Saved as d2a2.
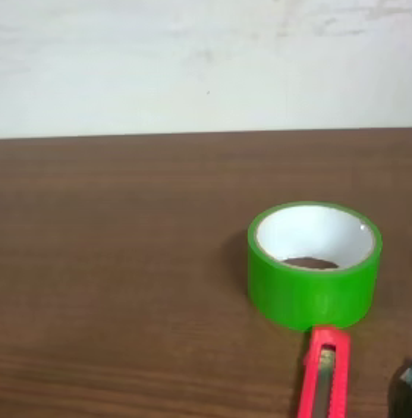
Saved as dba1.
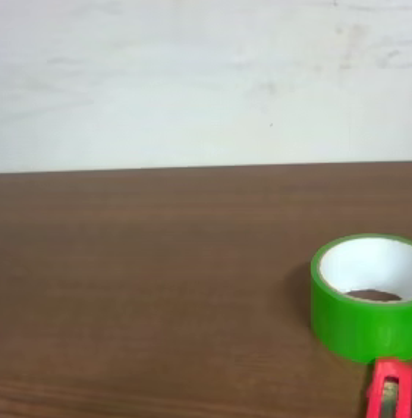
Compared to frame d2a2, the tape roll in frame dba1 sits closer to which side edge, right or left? right
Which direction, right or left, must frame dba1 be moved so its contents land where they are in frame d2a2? left
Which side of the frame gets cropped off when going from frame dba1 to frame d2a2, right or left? left
